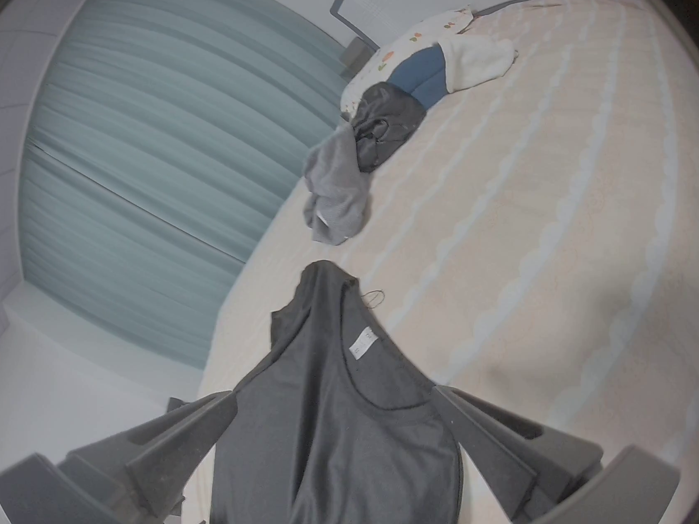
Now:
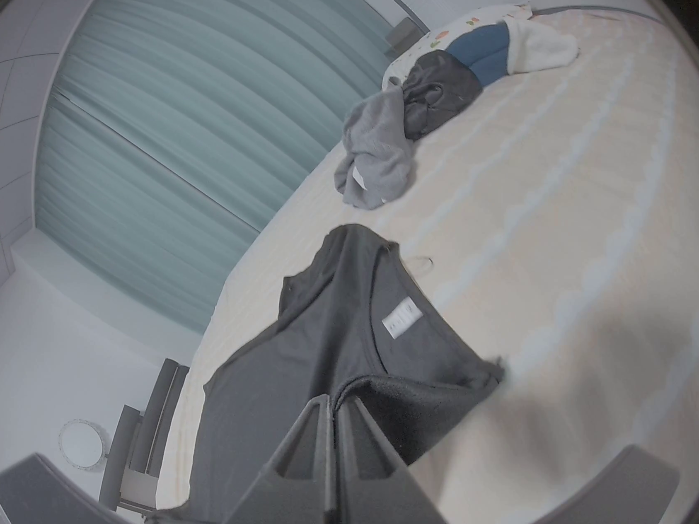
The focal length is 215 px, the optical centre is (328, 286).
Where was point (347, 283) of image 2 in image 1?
[322, 316]
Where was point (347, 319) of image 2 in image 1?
[325, 348]
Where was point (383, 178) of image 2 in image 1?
[341, 219]
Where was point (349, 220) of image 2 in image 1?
[320, 256]
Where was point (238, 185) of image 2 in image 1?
[217, 220]
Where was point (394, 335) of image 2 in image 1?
[357, 358]
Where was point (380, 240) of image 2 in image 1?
[344, 276]
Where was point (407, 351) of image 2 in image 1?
[368, 370]
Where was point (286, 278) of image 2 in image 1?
[272, 313]
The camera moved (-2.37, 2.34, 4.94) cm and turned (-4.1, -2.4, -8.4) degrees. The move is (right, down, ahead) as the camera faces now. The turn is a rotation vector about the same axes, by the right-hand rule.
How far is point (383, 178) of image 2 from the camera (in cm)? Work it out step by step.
Same point in image 1: (341, 219)
Lens distortion: too large to triangulate
Depth ≈ 26.9 cm
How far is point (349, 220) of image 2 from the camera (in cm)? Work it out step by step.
Same point in image 1: (320, 256)
Lens distortion: small
Corrected for the turn = (320, 256) rotated by (4.1, 2.4, 8.4) degrees = (335, 240)
Parallax in y = 240 − 220 = 20 px
Pixels from centre = 240 − 286 = -46 px
Depth = (focal length × move down − pixels from centre × move ahead) ÷ parallax = (215 × 2.34 − (-46) × 4.94) ÷ 20 = (503.1 − (-227.24)) ÷ 20 = 730.34 ÷ 20 = 36.5 cm
